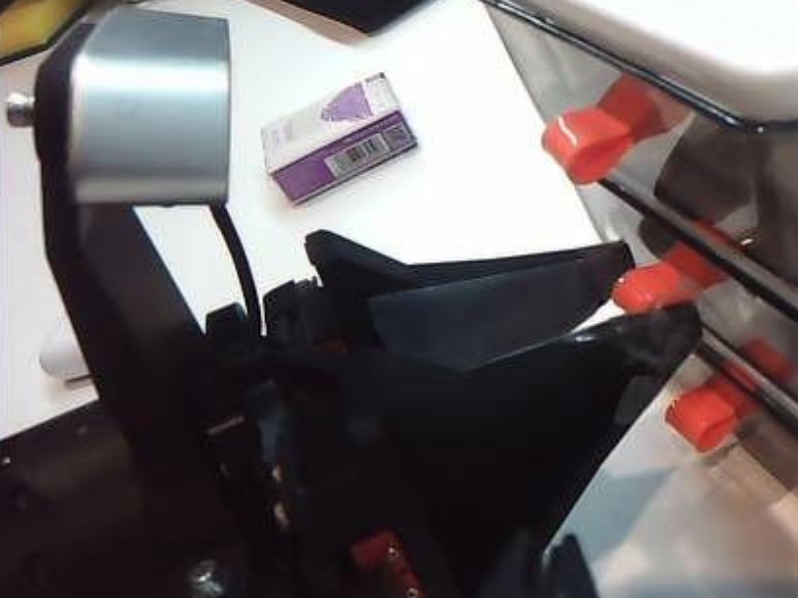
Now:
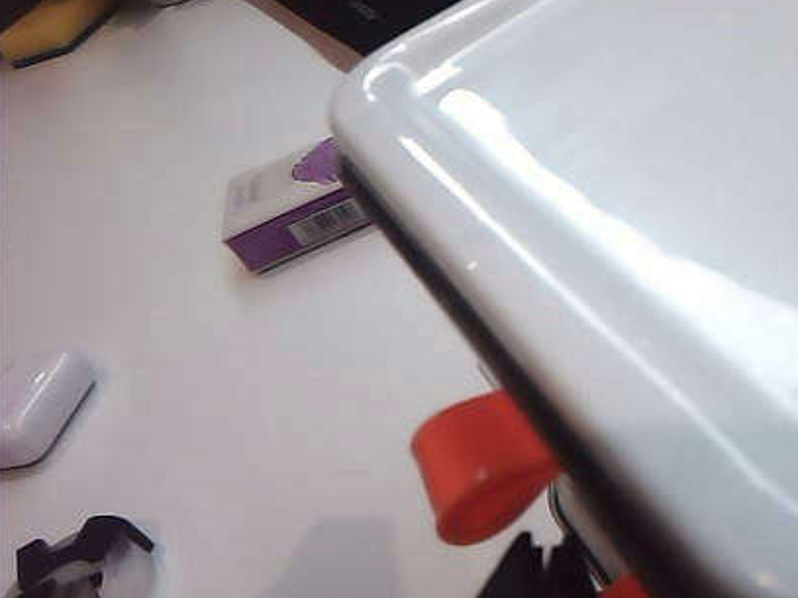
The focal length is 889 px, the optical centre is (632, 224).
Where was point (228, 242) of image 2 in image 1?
[273, 175]
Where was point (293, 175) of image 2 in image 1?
[322, 117]
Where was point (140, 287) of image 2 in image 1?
[183, 227]
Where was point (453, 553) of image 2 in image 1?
hidden
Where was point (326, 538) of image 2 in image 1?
hidden
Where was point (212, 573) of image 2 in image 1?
hidden
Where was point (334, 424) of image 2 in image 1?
hidden
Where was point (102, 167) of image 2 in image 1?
hidden
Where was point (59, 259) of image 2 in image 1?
hidden
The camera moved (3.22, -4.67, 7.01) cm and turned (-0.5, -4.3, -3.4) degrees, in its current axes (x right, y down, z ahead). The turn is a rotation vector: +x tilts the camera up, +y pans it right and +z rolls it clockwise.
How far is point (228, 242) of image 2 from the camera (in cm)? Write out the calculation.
Same point in image 1: (273, 175)
Lens distortion: small
Without the rotation = (273, 175) rotated by (0.5, 4.3, 3.4) degrees = (352, 150)
Shift in x = 352 − 228 = 124 px
Pixels from centre = 352 − 632 = -280 px
Depth = (focal length × move right − pixels from centre × move ahead) ÷ shift = (889 × 3.22 − (-280) × 7.01) ÷ 124 = (2862.58 − (-1962.8)) ÷ 124 = 4825.38 ÷ 124 = 38.9 cm
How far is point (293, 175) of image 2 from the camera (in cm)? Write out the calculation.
Same point in image 1: (322, 117)
Lens distortion: small
Without the rotation = (322, 117) rotated by (0.5, 4.3, 3.4) degrees = (402, 96)
Shift in x = 402 − 293 = 109 px
Pixels from centre = 402 − 632 = -230 px
Depth = (focal length × move right − pixels from centre × move ahead) ÷ shift = (889 × 3.22 − (-230) × 7.01) ÷ 109 = (2862.58 − (-1612.3)) ÷ 109 = 4474.88 ÷ 109 = 41.1 cm
